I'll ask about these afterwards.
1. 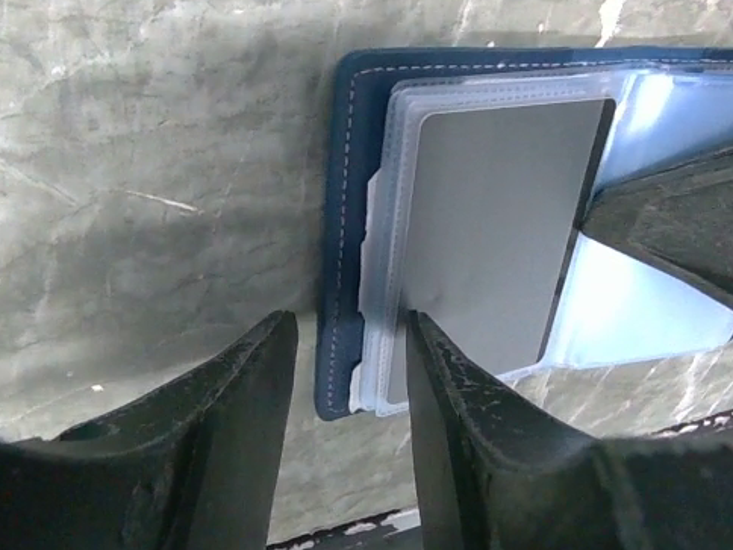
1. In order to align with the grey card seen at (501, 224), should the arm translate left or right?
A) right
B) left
A
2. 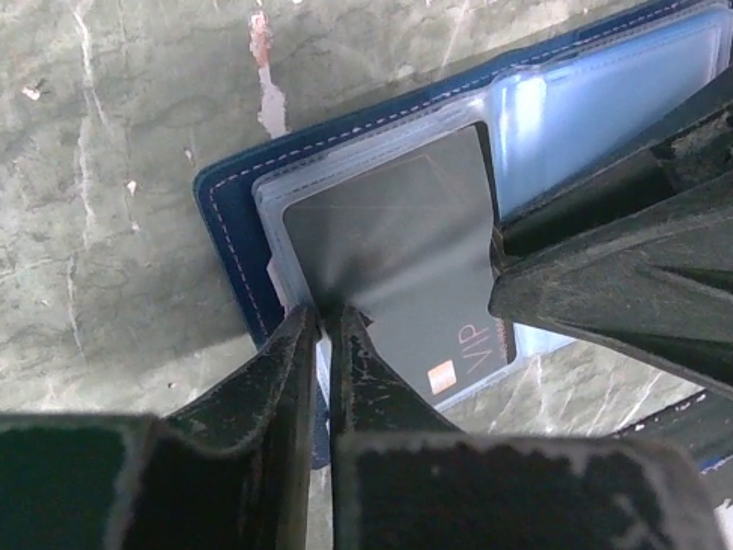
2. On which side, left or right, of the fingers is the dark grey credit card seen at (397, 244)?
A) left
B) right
B
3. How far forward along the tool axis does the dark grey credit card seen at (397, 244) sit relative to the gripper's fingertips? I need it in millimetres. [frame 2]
14 mm
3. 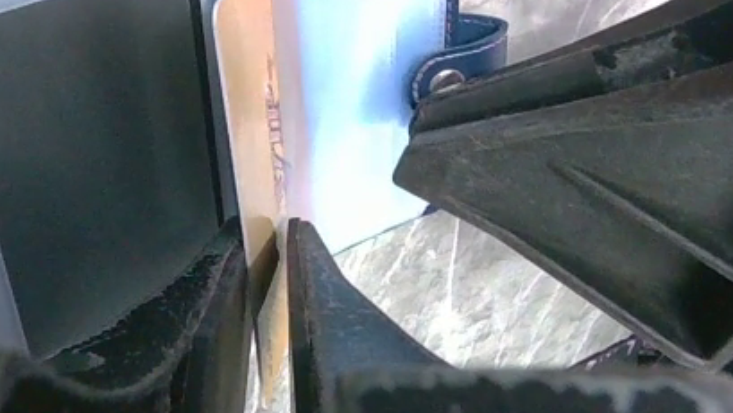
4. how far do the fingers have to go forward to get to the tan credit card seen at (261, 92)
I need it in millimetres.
19 mm
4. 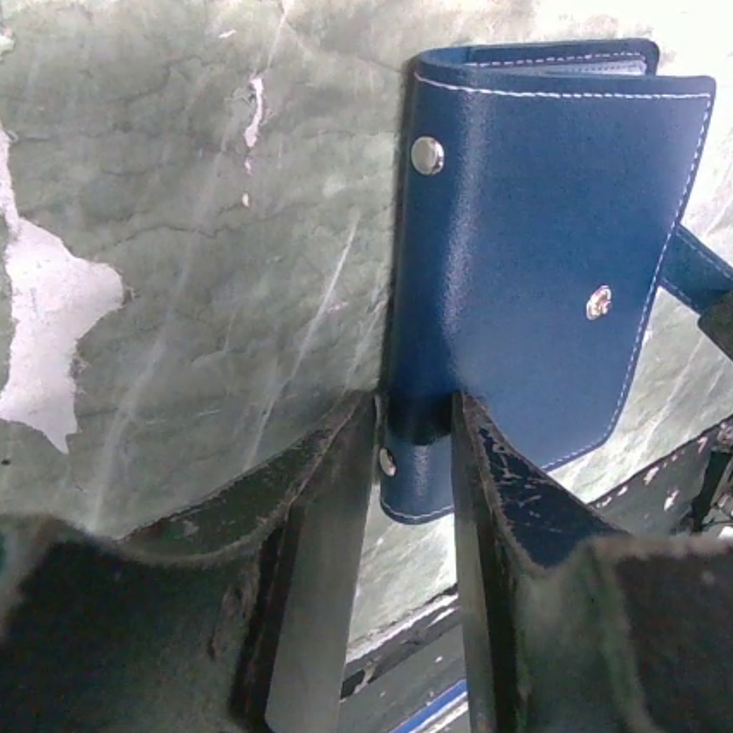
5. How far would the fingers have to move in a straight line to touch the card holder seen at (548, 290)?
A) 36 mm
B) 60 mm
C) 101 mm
A
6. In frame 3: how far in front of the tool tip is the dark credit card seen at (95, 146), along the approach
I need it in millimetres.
6 mm
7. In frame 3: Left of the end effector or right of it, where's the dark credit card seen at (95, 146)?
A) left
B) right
A
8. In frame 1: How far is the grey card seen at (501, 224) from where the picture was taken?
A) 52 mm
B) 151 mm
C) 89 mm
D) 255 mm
B
